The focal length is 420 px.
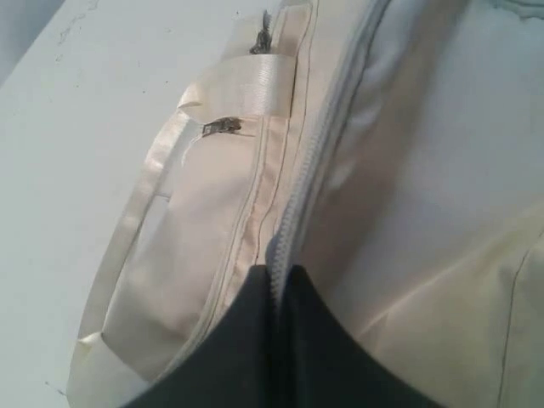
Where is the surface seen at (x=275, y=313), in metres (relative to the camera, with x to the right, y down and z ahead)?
(0.001, 0.031, 0.102)

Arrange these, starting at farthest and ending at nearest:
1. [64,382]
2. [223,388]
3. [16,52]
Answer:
[16,52] → [64,382] → [223,388]

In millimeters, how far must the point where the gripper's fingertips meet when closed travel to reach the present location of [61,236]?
353

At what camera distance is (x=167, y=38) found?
1.500 ft

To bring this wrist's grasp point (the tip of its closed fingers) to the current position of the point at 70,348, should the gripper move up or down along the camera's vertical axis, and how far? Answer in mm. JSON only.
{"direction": "down", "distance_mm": 114}

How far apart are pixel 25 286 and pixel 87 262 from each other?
6.1 centimetres

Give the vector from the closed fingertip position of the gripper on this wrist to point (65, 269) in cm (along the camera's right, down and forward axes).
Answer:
(-19.6, 4.8, 27.9)

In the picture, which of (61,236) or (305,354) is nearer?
(305,354)

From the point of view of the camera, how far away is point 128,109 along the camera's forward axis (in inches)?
17.22

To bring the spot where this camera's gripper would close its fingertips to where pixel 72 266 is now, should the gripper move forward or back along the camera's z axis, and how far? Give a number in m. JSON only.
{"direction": "forward", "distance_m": 0.279}

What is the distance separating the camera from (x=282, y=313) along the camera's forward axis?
100 millimetres

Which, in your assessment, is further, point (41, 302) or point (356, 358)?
point (41, 302)

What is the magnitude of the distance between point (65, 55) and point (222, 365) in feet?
1.597

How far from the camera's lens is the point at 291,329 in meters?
0.088

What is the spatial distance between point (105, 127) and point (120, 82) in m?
0.053

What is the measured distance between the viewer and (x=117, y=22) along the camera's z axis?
472mm

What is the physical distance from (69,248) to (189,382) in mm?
385

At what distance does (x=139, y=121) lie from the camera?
0.431 meters

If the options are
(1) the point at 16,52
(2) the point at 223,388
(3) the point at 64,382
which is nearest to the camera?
(2) the point at 223,388

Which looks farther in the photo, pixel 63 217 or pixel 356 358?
pixel 63 217

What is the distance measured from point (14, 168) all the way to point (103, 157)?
95 mm

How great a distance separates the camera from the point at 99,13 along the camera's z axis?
47.9 centimetres

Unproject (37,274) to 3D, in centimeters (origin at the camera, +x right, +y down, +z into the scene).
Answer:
(-22.0, 8.4, 40.0)

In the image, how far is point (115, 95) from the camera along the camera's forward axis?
44.4 centimetres

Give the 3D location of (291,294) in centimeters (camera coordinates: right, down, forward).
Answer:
(0.5, 2.6, 9.8)

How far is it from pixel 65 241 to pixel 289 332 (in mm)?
375

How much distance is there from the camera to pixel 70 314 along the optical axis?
0.385 meters
